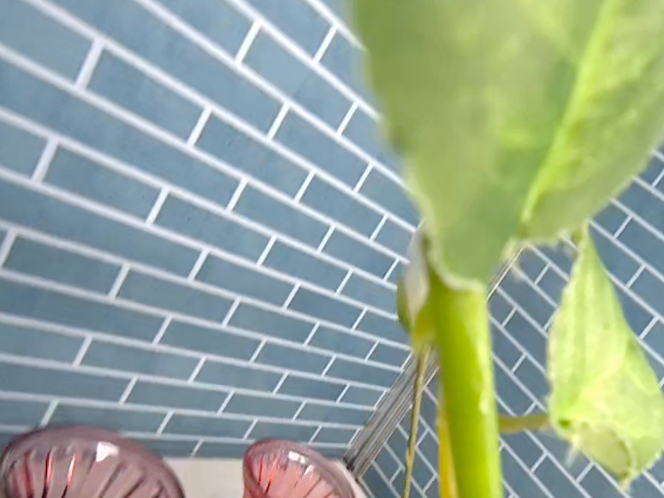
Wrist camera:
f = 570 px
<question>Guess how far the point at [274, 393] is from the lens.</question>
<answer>33.1 inches.</answer>
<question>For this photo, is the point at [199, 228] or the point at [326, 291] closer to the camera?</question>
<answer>The point at [199, 228].</answer>
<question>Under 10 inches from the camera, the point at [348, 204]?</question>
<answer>No.</answer>
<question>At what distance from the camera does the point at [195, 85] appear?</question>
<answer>23.5 inches.</answer>
